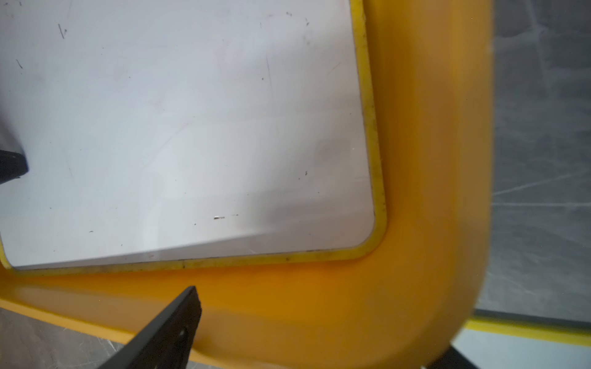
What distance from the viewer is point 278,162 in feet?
0.428

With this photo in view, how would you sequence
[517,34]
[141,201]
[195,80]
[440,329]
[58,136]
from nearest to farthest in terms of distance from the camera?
[440,329] < [517,34] < [195,80] < [141,201] < [58,136]

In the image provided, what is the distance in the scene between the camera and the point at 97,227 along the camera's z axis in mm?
178

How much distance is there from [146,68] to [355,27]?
0.459ft

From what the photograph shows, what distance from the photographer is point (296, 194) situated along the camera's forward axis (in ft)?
0.433

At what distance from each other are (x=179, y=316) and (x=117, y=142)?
0.478 feet

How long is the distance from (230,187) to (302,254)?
0.063 m

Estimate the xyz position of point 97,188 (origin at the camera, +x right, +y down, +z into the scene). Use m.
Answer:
(-0.161, 0.006, 0.173)

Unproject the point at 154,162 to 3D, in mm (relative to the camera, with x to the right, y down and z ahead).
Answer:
(-100, -13, 153)

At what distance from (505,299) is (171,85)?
0.233 m

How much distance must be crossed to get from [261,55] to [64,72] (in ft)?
0.587

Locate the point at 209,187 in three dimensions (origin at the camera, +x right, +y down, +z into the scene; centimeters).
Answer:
(-5.6, 0.4, 14.4)

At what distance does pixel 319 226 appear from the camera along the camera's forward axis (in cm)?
13.1

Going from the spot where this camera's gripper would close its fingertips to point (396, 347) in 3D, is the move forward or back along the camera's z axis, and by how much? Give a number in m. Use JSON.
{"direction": "back", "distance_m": 0.029}

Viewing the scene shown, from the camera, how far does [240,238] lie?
14.4 centimetres

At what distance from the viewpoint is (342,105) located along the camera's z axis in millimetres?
117

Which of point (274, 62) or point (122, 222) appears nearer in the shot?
point (274, 62)

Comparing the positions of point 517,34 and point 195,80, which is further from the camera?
point 195,80

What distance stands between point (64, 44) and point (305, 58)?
0.203m

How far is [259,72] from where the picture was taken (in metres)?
0.124

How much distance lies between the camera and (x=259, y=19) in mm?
119

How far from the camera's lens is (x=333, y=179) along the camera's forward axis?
125 mm

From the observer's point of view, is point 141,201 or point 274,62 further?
point 141,201

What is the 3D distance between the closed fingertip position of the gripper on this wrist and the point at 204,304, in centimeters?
5.3

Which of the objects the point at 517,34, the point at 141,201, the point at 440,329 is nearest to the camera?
the point at 440,329

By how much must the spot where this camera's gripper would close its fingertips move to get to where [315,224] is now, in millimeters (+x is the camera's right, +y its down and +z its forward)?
(16, -25, 36)

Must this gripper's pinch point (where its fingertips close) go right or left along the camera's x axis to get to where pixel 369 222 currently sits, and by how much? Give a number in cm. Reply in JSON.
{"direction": "right", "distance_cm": 4.6}
